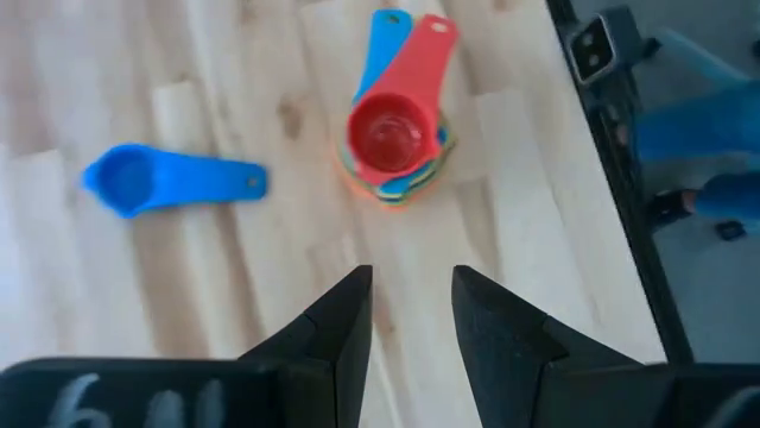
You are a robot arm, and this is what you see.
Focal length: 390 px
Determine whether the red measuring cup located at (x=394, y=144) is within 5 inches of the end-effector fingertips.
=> No.
